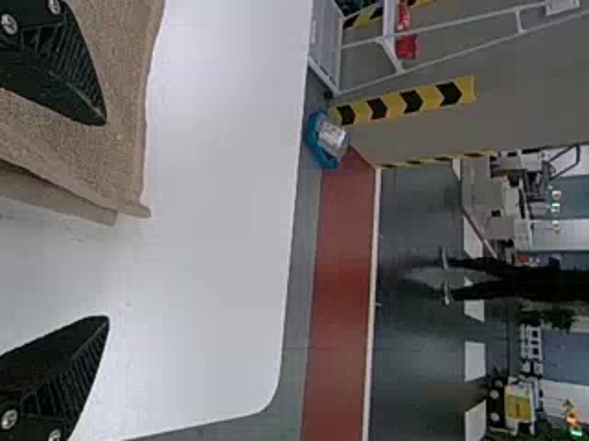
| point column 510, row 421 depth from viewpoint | 23.3 ft |
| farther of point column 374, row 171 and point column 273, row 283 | point column 374, row 171 |
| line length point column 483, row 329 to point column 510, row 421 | 5.2 ft |
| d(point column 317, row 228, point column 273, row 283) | 6.1 ft |
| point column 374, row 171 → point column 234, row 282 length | 9.4 ft |
